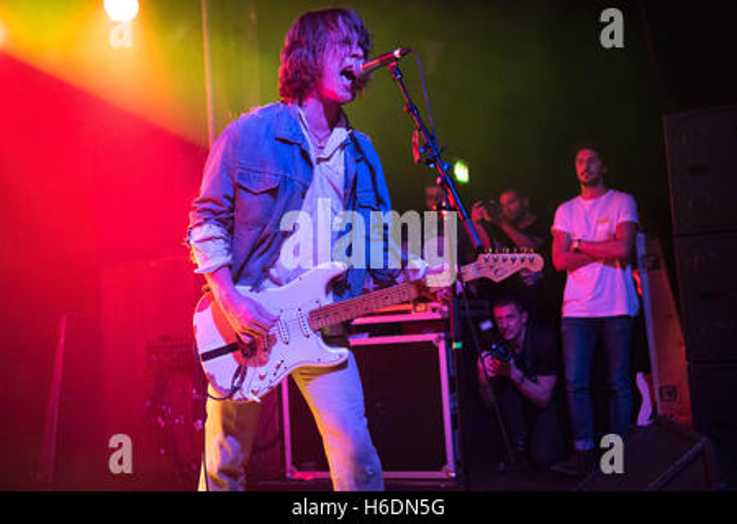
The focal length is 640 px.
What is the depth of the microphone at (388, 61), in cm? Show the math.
Opposite edges: (361, 69), (411, 51)
True size across the view ≈ 21.8 cm
Size in the image = √((411 - 361)² + (69 - 51)²) = 53 px
Depth = focal length · true size / size in the image = 640 · 21.8 / 53 = 263.2 cm
